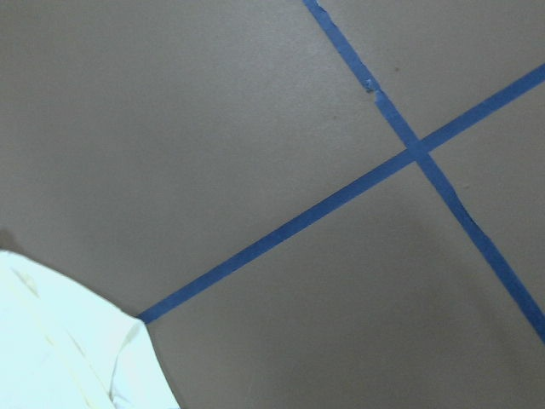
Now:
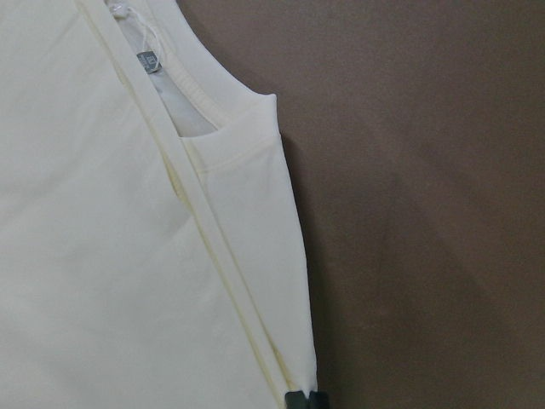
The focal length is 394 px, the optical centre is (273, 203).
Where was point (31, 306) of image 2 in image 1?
out of view
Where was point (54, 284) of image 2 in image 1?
out of view
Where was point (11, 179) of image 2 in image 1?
out of view
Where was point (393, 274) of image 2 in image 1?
out of view
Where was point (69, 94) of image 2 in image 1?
out of view
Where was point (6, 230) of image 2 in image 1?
out of view
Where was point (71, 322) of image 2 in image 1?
out of view
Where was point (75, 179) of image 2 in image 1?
out of view
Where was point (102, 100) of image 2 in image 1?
out of view
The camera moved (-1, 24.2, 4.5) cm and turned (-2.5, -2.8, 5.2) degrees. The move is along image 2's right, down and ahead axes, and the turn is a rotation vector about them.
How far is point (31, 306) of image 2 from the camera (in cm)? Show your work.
In image 1: out of view, so can't triangulate
Estimated depth ≈ 26.6 cm
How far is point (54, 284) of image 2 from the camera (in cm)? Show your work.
In image 1: out of view, so can't triangulate
Estimated depth ≈ 26.1 cm
